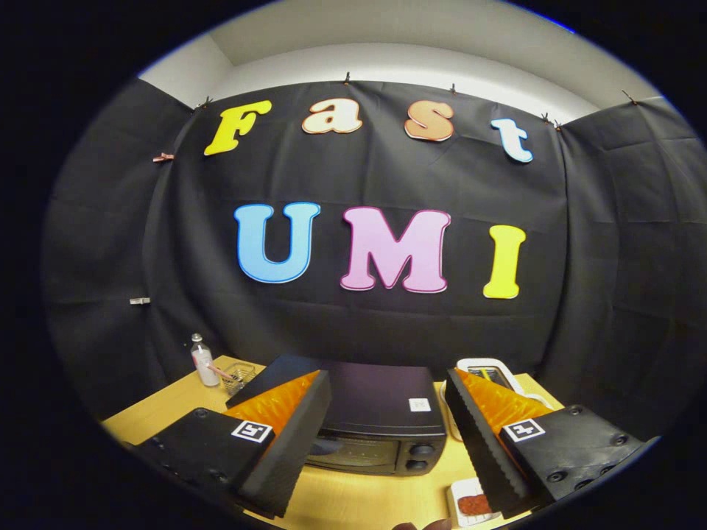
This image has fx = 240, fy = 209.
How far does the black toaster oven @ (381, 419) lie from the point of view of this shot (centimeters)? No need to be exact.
Approx. 26 cm.
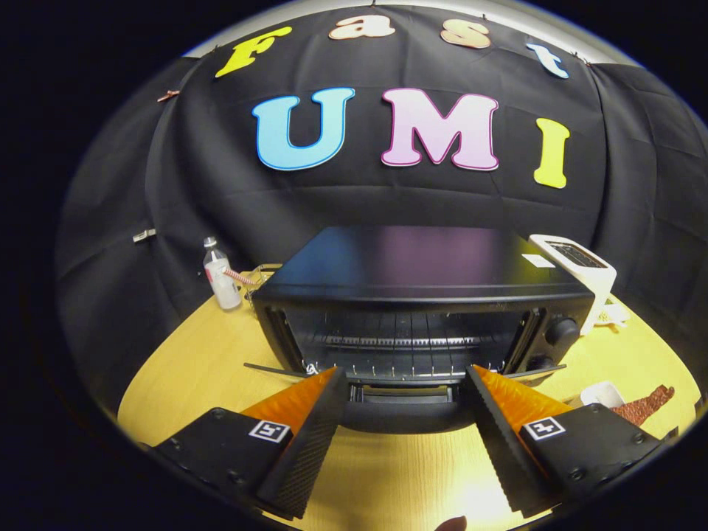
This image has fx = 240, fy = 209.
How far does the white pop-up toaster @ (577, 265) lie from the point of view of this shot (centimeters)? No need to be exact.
Approx. 26 cm.
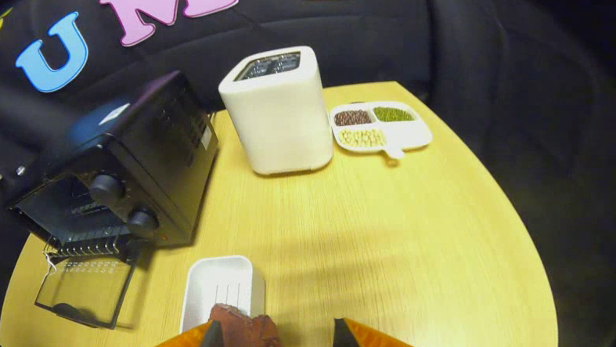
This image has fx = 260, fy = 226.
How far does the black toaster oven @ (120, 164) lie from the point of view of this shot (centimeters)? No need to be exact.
Approx. 19 cm.
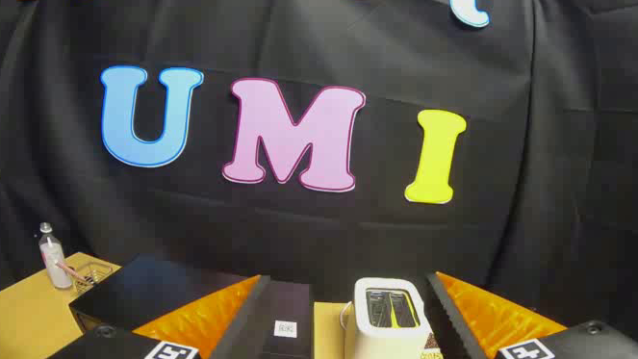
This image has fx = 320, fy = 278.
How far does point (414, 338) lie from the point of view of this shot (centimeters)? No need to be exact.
Approx. 40 cm.
